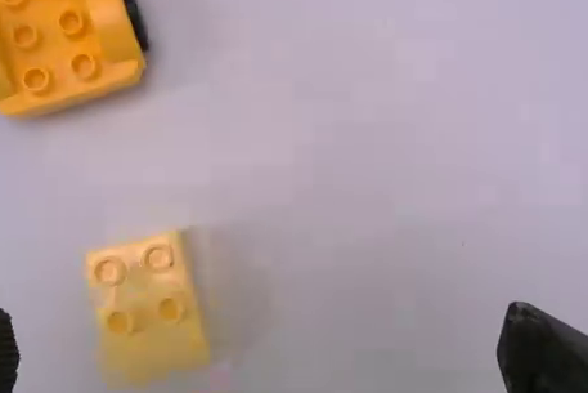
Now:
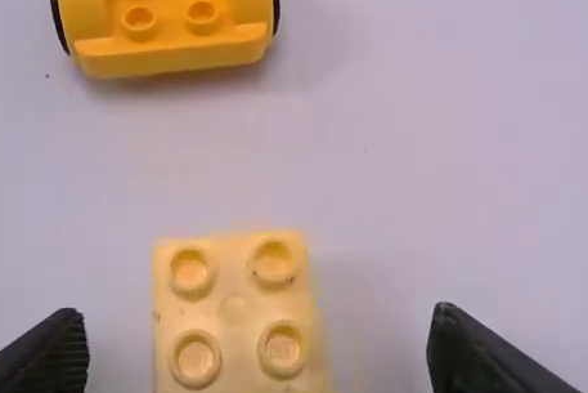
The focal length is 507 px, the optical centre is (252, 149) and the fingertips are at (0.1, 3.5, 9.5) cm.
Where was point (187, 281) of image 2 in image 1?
[107, 278]
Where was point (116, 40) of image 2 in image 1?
[22, 96]
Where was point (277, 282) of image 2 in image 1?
[163, 267]
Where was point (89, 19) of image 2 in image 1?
out of view
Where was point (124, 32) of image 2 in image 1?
[26, 90]
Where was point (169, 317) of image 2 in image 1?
[100, 300]
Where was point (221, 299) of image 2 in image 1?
[130, 283]
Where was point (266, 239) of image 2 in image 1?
[152, 245]
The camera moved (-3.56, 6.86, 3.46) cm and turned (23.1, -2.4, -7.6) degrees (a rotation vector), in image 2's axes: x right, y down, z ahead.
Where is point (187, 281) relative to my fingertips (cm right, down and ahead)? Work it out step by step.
Same point in image 1: (107, 278)
Lens distortion: small
Without the rotation = (107, 278) rotated by (-23.1, 2.4, 7.6) degrees = (68, 506)
Parallax in y = 506 − 281 = 225 px
Pixels from centre = 506 − 149 = 357 px
Depth = (focal length × move down − pixels from centre × move ahead) / parallax = (507 × 6.86 − 357 × 3.46) / 225 = (3478.02 − 1235.22) / 225 = 2242.8 / 225 = 10.0 cm
Right of the camera = (x − centre x) × depth / focal length = (187 − 252) × 10.0 / 507 = -1.3 cm
Down from the camera = (y − centre y) × depth / focal length = (281 − 149) × 10.0 / 507 = 2.6 cm
From the fingertips = (right, down, depth) − fingertips = (-1.3, 2.6, 10.0) − (0.1, 3.5, 9.5) = (-1.4, -0.9, 0.5) cm
Between the fingers? maybe
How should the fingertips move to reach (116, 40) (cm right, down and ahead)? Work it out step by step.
Same point in image 1: (22, 96)
Lens distortion: small
Without the rotation = (22, 96) rotated by (-23.1, 2.4, 7.6) degrees = (37, 274)
Parallax in y = 274 − 40 = 234 px
Pixels from centre = 274 − 149 = 125 px
Depth = (focal length × move down − pixels from centre × move ahead) / parallax = (507 × 6.86 − 125 × 3.46) / 234 = (3478.02 − 432.5) / 234 = 3045.52 / 234 = 13.0 cm
Right of the camera = (x − centre x) × depth / focal length = (116 − 252) × 13.0 / 507 = -3.5 cm
Down from the camera = (y − centre y) × depth / focal length = (40 − 149) × 13.0 / 507 = -2.8 cm
From the fingertips = (right, down, depth) − fingertips = (-3.5, -2.8, 13.0) − (0.1, 3.5, 9.5) = (-3.6, -6.3, 3.5) cm
Between the fingers? no
